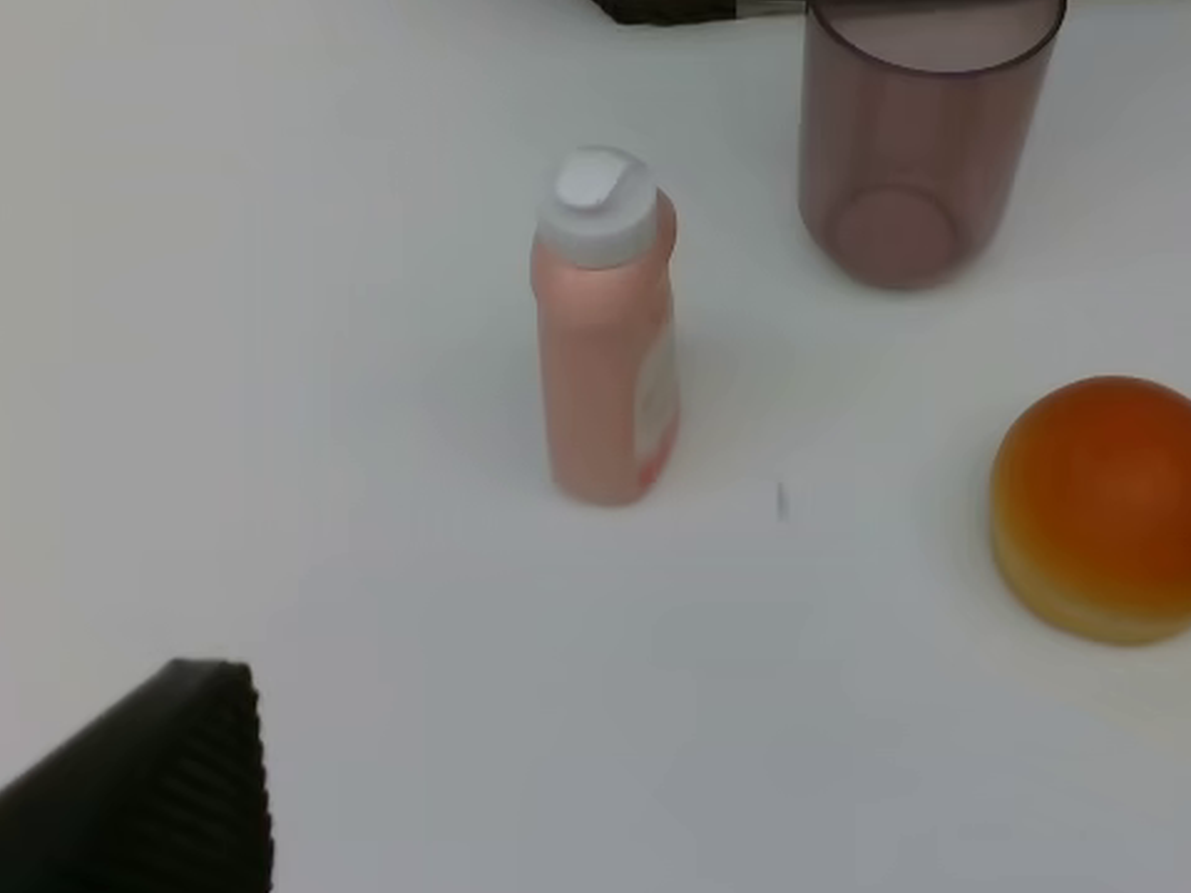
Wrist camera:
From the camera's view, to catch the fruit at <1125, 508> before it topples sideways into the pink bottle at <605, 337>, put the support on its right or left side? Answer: left
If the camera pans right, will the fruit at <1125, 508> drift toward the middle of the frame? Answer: yes
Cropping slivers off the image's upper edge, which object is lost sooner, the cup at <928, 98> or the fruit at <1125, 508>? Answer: the cup
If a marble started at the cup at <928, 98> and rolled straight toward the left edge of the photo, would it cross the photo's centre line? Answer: yes
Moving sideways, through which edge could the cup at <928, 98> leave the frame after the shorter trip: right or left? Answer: right
